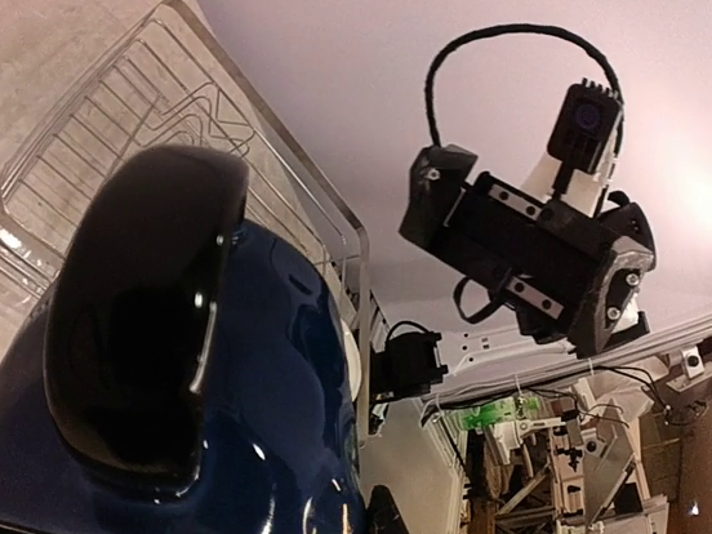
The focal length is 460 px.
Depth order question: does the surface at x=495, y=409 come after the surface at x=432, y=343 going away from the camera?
yes
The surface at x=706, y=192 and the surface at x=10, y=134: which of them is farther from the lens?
the surface at x=706, y=192
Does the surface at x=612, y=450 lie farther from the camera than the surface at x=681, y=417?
yes
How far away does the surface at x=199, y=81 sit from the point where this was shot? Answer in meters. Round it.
0.56 meters
